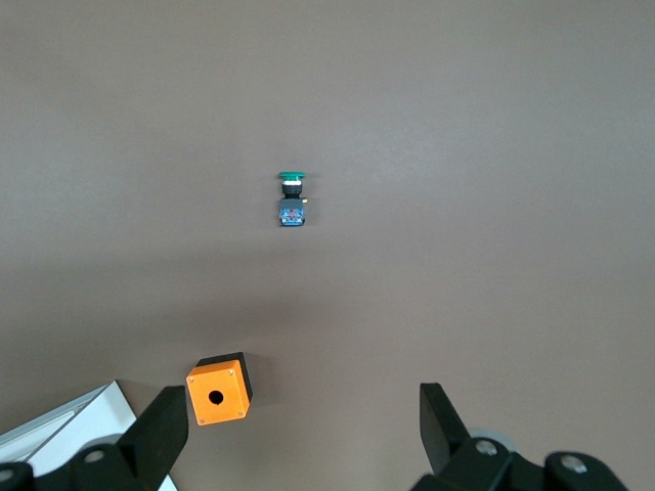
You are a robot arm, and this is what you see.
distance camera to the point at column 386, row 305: 620 millimeters
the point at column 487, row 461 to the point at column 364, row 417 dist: 592 millimeters
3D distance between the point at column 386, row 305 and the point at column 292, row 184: 236 millimeters
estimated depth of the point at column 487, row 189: 596 millimeters
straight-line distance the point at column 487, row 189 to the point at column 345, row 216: 219 millimeters
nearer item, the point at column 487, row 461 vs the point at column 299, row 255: the point at column 487, row 461
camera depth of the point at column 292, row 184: 572 millimeters
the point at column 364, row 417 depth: 646 millimeters
